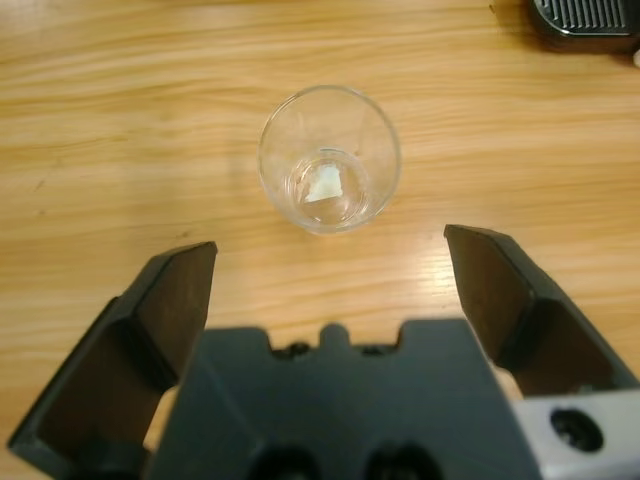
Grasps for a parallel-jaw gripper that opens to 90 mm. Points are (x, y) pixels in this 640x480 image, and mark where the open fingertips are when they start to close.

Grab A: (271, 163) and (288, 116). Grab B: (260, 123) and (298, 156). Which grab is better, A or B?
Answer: B

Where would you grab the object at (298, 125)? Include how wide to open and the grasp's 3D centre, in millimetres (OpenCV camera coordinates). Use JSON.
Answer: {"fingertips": [[254, 143], [297, 151]], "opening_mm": 29, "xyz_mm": [-33, -73, 195]}

